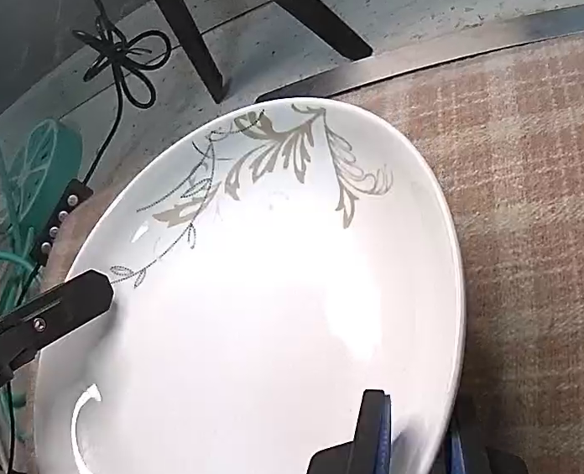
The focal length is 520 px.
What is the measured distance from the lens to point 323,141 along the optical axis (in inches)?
6.67

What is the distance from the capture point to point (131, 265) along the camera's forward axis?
0.212 m

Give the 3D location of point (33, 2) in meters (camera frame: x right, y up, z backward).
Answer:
(-0.234, 0.201, -0.377)

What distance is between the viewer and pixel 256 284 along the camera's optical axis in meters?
0.181

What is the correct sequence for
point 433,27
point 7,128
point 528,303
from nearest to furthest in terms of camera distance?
point 528,303 < point 433,27 < point 7,128

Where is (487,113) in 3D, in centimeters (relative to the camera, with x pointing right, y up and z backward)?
(7.7, 5.1, -19.4)

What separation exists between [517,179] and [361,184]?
0.063 metres

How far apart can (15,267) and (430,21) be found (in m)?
0.406

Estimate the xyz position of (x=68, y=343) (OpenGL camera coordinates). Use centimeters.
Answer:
(-9.5, -4.2, -19.9)

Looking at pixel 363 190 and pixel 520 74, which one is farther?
pixel 520 74

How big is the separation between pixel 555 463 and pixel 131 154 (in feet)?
1.165

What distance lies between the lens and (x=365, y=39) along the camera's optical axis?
0.961 ft

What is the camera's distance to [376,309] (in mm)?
145

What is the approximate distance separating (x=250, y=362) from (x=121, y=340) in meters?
0.067

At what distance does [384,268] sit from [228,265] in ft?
0.219

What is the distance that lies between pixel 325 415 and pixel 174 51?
35.9 centimetres

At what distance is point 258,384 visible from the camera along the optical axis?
0.164 metres

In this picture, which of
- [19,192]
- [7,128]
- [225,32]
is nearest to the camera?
[225,32]

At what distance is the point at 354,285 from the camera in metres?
0.155

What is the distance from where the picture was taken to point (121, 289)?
0.212 meters

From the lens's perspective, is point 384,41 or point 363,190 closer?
point 363,190

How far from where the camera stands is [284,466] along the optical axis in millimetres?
145

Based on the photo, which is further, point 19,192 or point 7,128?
point 7,128
